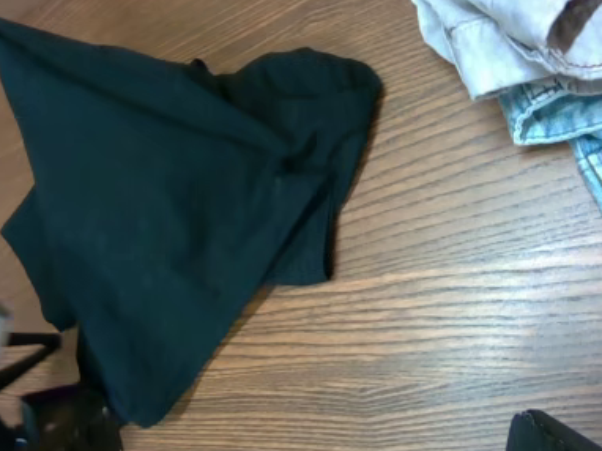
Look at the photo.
<question>How far do the fingertips need to slide left or right to match up with the black garment seen at (196, 163) (inches)?</question>
<answer>left 3.7 inches</answer>
<question>How far ahead of the fingertips is the black garment seen at (196, 163), measured along the gripper's pointing direction (inches)?</question>
<answer>12.6 inches</answer>
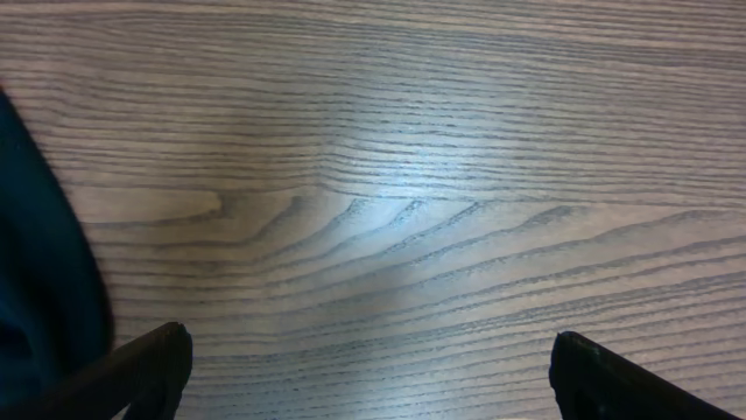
<question>How far do the fingertips need to slide left or right to match up with the black garment seen at (55, 314) (inches)?</question>
<answer>left 5.4 inches</answer>
<question>How far ahead of the fingertips is the black garment seen at (55, 314), measured along the gripper's pointing direction (inches)?</question>
<answer>2.1 inches</answer>
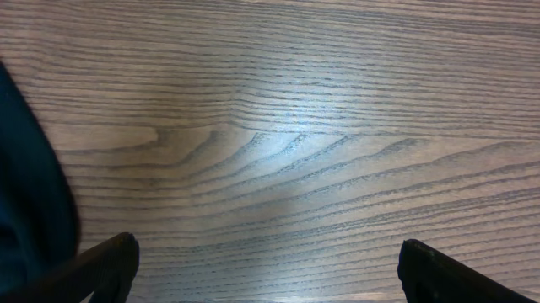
<question>How far do the fingertips need to slide left or right to match up with the black garment seen at (38, 211) (inches)?</question>
<answer>left 5.4 inches</answer>
<question>How far ahead of the fingertips is the black garment seen at (38, 211), measured along the gripper's pointing direction (inches)?</question>
<answer>2.2 inches</answer>
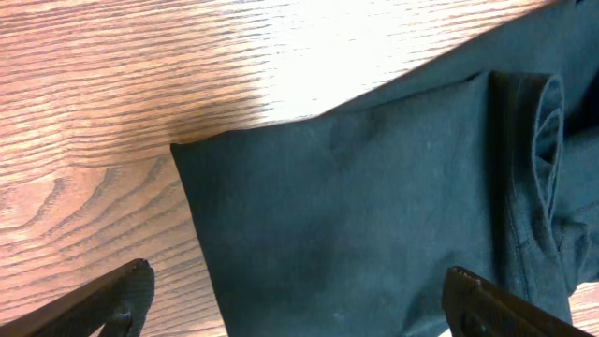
<question>How far do the fingertips need to slide left or right to match up with the black garment seen at (435, 178) (inches)?</question>
<answer>right 3.7 inches</answer>
<question>How far ahead of the fingertips is the black garment seen at (435, 178), measured along the gripper's pointing direction (inches)?</question>
<answer>4.5 inches</answer>
